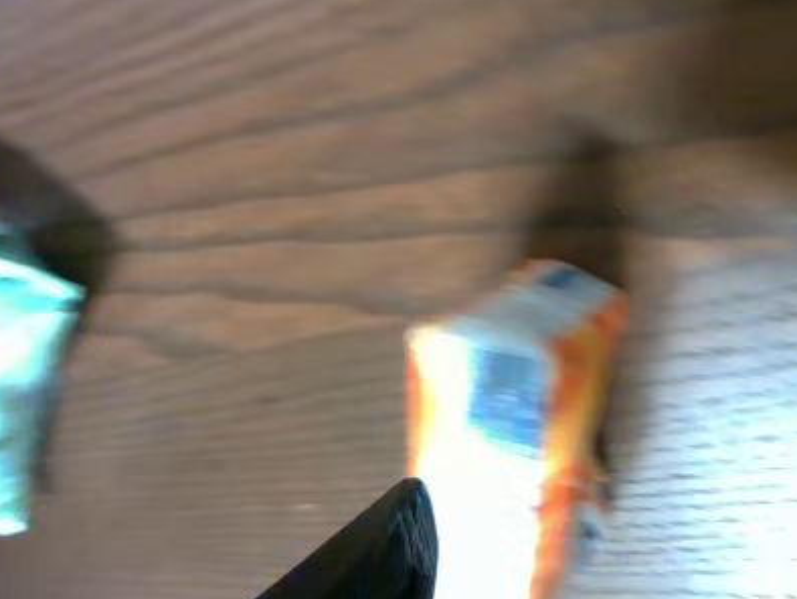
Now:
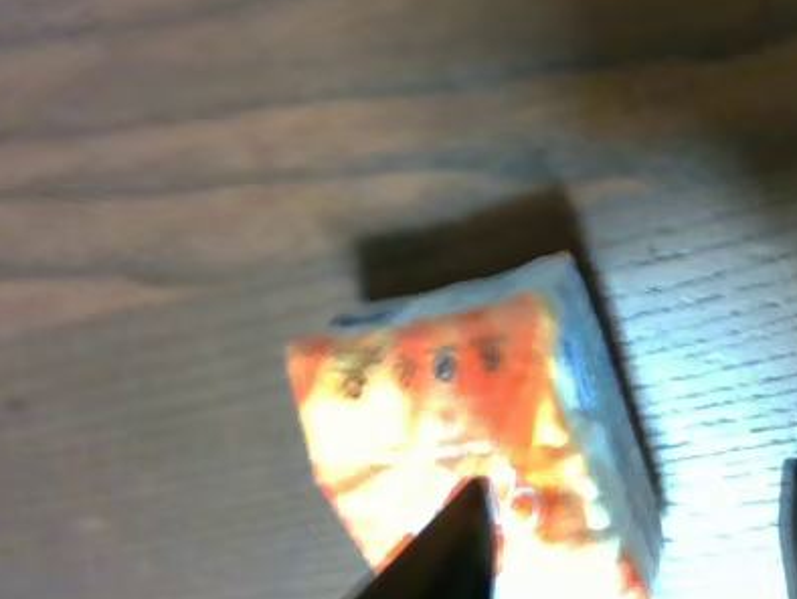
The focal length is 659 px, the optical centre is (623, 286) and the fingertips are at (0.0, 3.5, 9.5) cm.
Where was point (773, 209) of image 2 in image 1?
out of view
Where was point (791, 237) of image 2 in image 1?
out of view
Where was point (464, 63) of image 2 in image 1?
[619, 134]
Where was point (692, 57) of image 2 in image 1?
out of view
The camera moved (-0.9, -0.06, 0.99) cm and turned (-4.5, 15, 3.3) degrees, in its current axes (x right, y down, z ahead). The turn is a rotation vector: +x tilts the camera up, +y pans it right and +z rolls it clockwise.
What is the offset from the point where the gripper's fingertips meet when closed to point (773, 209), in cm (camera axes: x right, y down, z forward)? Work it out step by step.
Match in image 1: out of view, so can't triangulate
Depth by eye ≈ 12.8 cm
Right of the camera = (x − centre x) × depth ÷ focal length = (773 − 623) × 12.8 ÷ 659 = 2.9 cm
Down from the camera = (y − centre y) × depth ÷ focal length = (209 − 286) × 12.8 ÷ 659 = -1.5 cm
Offset = (right, down, depth) − fingertips = (2.9, -1.5, 12.8) − (0.0, 3.5, 9.5) = (2.9, -5.0, 3.3) cm
Between the fingers? no
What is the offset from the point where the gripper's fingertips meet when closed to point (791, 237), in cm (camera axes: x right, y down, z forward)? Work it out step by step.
Match in image 1: out of view, so can't triangulate
Depth by eye ≈ 12.9 cm
Right of the camera = (x − centre x) × depth ÷ focal length = (791 − 623) × 12.9 ÷ 659 = 3.3 cm
Down from the camera = (y − centre y) × depth ÷ focal length = (237 − 286) × 12.9 ÷ 659 = -1.0 cm
Offset = (right, down, depth) − fingertips = (3.3, -1.0, 12.9) − (0.0, 3.5, 9.5) = (3.3, -4.5, 3.4) cm
Between the fingers? no
